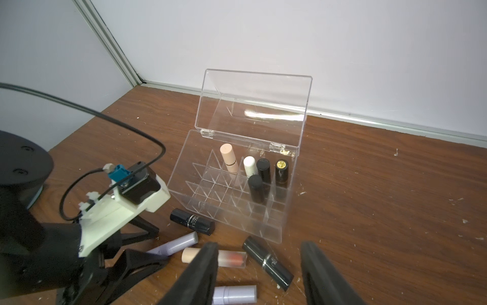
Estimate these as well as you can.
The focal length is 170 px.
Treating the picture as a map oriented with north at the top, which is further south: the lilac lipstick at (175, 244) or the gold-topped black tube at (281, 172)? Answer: the lilac lipstick
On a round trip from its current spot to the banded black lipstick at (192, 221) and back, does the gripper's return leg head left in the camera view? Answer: no
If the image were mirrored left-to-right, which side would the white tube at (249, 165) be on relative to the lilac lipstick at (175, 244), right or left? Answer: left
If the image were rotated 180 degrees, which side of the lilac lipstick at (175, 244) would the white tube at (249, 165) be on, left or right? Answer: left
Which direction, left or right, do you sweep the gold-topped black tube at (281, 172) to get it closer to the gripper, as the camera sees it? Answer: left
